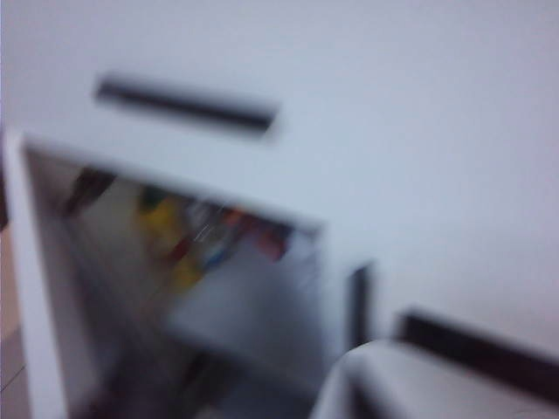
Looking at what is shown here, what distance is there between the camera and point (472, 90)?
7.42 inches

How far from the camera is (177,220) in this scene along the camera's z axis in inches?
27.03

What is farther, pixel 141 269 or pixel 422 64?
pixel 141 269

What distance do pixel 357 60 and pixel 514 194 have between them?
109 millimetres

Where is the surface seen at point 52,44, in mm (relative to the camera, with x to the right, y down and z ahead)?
(-178, -126, 305)

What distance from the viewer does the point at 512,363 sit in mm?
304

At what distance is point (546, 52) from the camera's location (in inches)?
6.52

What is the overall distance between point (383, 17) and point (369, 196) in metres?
0.110

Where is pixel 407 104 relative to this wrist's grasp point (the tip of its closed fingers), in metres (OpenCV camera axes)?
(0.073, -0.091, 0.111)

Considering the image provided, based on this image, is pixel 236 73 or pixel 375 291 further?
pixel 375 291

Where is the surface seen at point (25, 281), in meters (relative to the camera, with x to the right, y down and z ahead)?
(-0.291, 0.083, 0.449)

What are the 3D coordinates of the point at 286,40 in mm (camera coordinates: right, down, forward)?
(1, -91, 216)

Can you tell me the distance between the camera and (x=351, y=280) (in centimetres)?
32.5

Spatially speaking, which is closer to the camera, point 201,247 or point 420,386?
point 420,386

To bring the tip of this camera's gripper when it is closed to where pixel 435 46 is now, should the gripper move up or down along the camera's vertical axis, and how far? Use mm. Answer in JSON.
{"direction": "up", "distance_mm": 112}

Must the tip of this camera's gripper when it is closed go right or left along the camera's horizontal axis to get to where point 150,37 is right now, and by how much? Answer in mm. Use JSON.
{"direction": "left", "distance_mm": 77}

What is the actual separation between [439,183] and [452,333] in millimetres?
148

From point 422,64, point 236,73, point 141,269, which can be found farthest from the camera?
point 141,269

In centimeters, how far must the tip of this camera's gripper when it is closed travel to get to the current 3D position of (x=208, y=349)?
64.1

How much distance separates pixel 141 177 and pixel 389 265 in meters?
0.236

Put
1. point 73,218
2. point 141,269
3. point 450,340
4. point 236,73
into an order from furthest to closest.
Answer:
point 141,269 → point 73,218 → point 450,340 → point 236,73

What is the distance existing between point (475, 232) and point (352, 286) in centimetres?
11.6

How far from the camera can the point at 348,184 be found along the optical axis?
26.1 centimetres

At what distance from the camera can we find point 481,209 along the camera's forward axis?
227 mm

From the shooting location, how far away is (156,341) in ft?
2.490

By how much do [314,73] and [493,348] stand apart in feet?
0.802

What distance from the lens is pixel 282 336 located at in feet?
2.216
